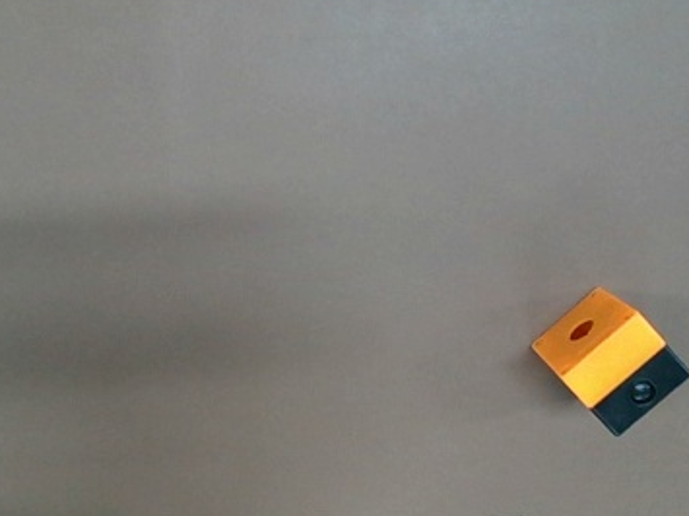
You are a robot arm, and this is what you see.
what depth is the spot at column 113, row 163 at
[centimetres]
Estimated at 55.7 centimetres.
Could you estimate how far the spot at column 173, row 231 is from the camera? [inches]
22.4 inches from the camera.
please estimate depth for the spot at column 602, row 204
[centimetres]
Maybe 58.4 centimetres.
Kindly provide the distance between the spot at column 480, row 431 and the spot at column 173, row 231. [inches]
Approximately 11.6 inches.
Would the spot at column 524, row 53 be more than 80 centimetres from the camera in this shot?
no
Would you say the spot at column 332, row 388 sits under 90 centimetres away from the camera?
yes
